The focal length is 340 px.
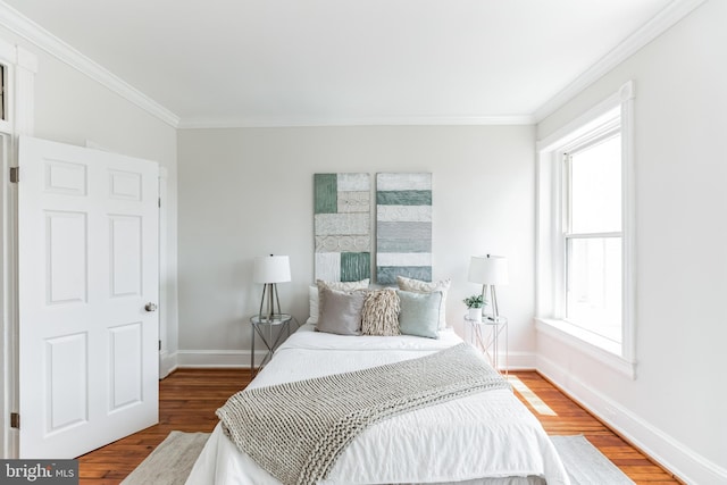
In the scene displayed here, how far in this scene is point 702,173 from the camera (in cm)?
186

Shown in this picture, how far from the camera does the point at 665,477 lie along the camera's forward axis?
2018 millimetres

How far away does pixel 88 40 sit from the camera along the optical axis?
7.60 ft

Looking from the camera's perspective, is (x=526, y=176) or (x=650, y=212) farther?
(x=526, y=176)

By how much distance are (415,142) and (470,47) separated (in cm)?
140

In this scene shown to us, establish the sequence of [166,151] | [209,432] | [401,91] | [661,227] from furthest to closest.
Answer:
1. [166,151]
2. [401,91]
3. [209,432]
4. [661,227]

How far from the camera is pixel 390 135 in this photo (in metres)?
3.70

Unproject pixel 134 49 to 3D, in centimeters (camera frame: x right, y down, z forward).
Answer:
(-161, -135, 241)

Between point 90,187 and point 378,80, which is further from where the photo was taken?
point 378,80

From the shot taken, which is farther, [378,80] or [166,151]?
[166,151]

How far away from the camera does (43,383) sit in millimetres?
2109

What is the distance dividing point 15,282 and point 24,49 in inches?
56.8

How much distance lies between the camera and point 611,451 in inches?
90.0

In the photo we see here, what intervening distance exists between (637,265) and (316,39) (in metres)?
2.62

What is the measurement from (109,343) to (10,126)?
1.50 meters

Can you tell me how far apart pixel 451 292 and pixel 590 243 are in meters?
1.35

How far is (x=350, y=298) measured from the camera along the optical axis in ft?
10.4

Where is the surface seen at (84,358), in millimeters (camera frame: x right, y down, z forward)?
(-1867, 776, 2297)

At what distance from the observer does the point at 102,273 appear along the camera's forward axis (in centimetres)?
240

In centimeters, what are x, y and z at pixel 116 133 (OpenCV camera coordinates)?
(-212, -94, 295)

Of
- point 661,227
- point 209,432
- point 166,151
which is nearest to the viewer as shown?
point 661,227

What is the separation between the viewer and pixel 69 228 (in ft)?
7.32

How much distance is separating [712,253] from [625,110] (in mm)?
1137
